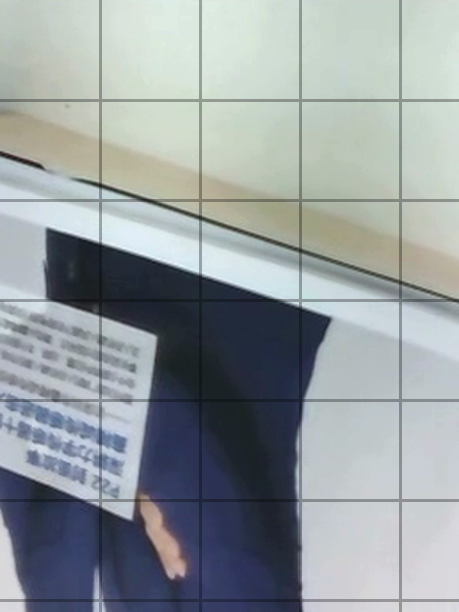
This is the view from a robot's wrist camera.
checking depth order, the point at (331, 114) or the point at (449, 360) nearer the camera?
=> the point at (449, 360)
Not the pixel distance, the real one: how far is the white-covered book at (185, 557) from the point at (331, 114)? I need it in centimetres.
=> approx. 12.0cm
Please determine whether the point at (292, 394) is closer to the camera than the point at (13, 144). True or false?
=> true
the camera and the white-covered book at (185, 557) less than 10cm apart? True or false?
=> false
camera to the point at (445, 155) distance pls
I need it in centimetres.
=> approx. 27.1cm
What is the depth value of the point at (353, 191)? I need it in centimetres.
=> approx. 28.6cm
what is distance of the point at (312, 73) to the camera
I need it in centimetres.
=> approx. 28.5cm
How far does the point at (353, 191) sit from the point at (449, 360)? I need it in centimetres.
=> approx. 7.2cm
